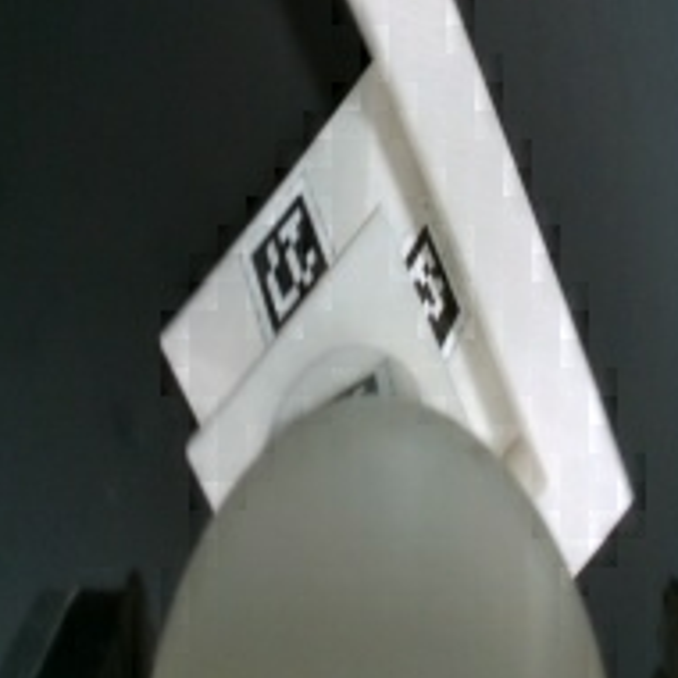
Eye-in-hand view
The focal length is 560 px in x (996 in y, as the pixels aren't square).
* **nearer of the spot at (322, 144) and the spot at (351, 579):** the spot at (351, 579)
* **point-to-point distance the spot at (194, 80)–the spot at (390, 262):** 3 inches
* **viewer distance to the spot at (390, 262):** 5 inches
* **range to the spot at (562, 37):** 7 inches
